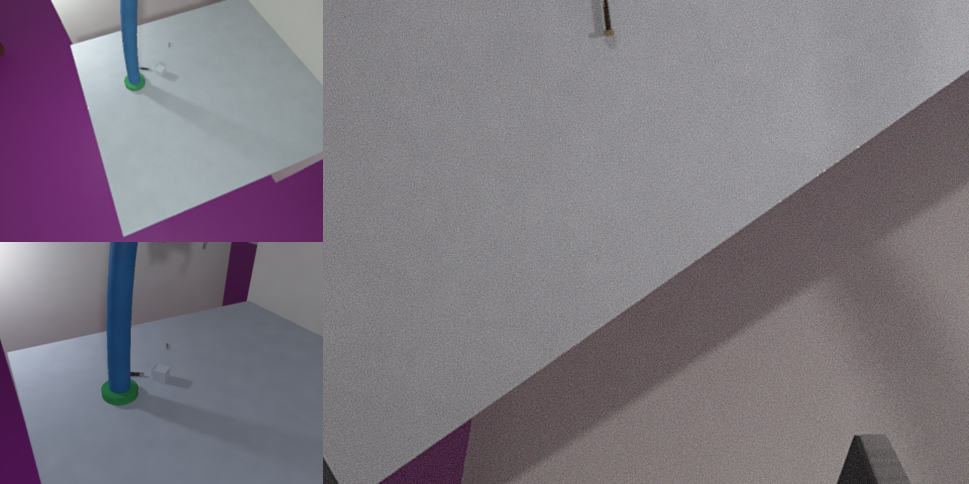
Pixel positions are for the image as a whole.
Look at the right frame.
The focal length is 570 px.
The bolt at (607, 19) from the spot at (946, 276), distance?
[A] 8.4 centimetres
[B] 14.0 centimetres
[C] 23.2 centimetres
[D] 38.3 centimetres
D
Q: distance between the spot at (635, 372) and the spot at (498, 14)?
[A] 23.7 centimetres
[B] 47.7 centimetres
B
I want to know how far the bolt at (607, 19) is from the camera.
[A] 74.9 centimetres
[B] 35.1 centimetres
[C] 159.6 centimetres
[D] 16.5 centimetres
B
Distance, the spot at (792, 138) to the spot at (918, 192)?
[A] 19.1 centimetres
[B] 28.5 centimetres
B
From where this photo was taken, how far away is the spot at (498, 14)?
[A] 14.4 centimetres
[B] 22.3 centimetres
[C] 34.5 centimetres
C
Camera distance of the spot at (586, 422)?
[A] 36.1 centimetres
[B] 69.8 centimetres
B
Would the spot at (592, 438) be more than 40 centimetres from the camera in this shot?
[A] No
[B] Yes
B
